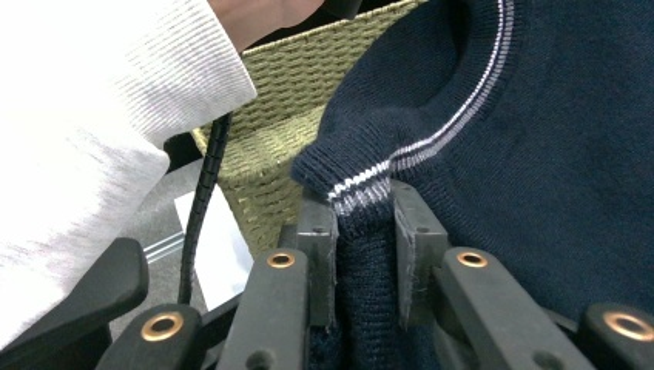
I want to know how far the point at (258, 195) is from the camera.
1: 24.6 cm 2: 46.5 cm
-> 1
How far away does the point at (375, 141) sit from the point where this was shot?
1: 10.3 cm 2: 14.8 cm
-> 1
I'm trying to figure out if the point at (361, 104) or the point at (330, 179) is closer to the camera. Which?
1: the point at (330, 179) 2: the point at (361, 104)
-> 1
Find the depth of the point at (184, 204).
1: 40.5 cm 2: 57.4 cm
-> 1
